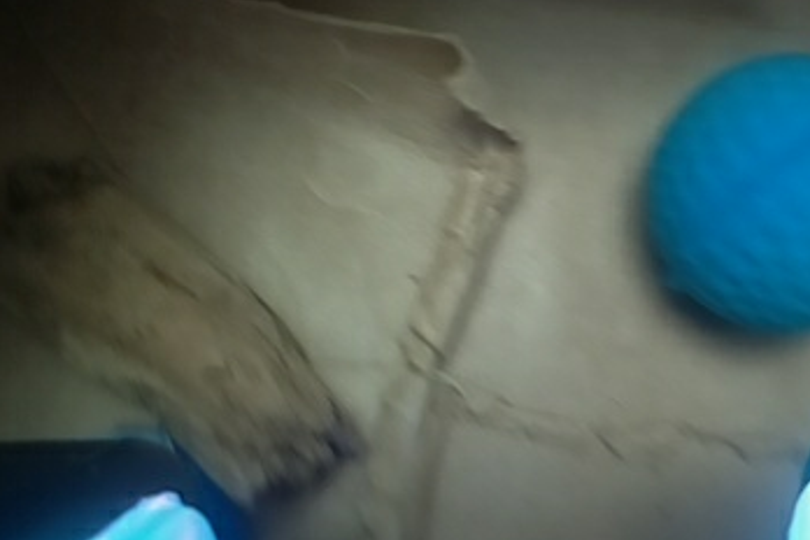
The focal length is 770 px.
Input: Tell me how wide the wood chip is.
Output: 2.2 centimeters
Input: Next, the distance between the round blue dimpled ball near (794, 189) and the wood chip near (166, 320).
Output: 8.3 centimeters
